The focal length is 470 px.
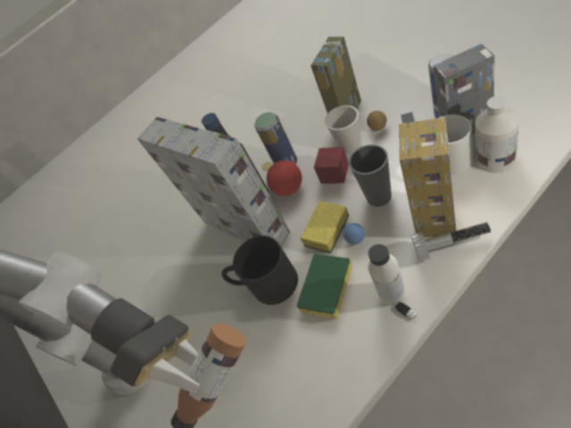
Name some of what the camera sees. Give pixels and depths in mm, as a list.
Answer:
- ball (376, 120): 989 mm
- sponge (325, 285): 809 mm
- bottle (385, 275): 704 mm
- box (465, 83): 830 mm

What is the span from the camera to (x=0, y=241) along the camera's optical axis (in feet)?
4.07

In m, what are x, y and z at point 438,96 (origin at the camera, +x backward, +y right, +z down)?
(-0.881, 0.285, -0.219)

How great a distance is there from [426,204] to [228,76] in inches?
31.40

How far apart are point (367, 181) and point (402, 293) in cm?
20.4

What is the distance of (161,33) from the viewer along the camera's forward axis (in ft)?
4.74

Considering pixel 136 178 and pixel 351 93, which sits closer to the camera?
pixel 351 93

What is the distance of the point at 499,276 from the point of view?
57.82 inches

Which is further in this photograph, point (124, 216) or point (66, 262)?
point (124, 216)

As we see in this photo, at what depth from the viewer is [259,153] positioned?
1104mm

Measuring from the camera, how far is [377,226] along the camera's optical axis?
87.6cm

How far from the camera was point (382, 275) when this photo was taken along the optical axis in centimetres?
70.5

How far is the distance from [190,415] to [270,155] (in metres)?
0.58

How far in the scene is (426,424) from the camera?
1294 mm

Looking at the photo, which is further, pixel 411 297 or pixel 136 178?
pixel 136 178

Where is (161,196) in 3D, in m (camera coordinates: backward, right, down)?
(-1.129, -0.295, -0.042)

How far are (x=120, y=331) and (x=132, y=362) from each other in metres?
0.05

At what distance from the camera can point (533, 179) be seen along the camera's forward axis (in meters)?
0.83
